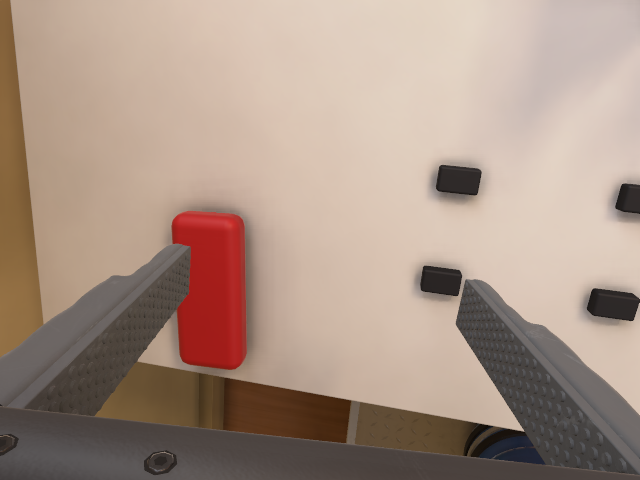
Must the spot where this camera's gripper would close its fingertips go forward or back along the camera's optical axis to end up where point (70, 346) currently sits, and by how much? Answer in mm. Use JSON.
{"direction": "back", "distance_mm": 96}

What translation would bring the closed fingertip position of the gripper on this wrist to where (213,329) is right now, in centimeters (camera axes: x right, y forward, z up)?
(-8.7, 13.8, -4.9)

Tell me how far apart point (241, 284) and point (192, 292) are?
0.04 m

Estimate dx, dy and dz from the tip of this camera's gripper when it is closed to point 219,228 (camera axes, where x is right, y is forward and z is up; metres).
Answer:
(-0.077, 0.115, 0.030)

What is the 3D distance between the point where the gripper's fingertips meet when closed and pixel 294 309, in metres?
0.16

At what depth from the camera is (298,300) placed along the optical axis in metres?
0.36

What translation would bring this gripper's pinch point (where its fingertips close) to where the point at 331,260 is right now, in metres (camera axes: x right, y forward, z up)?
(0.006, 0.135, 0.006)

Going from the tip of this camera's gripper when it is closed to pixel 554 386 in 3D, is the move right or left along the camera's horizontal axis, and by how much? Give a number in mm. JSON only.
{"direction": "right", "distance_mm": 65}

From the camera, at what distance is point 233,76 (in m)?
0.32

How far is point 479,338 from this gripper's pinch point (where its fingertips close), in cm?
7.1

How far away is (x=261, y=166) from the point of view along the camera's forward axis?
0.33 m

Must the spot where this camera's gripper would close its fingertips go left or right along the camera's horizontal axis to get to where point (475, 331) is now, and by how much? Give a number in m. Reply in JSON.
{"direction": "right", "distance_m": 0.064}

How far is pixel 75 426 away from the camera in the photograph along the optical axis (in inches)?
2.78

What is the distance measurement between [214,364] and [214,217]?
121mm

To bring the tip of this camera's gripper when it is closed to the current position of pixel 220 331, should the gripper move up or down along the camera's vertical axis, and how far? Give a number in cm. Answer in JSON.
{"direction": "down", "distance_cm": 5.0}

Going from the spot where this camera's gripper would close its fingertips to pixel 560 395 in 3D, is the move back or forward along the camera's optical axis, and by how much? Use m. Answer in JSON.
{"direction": "back", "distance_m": 0.085}

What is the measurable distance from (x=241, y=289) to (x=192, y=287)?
0.123 feet

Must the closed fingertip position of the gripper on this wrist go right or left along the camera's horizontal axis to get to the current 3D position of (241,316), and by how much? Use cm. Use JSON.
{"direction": "left", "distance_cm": 6.5}

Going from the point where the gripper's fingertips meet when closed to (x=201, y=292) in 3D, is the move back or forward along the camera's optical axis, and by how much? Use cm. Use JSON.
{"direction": "forward", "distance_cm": 13.1}

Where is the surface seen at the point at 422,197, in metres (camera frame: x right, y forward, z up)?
(0.075, 0.318, 0.031)
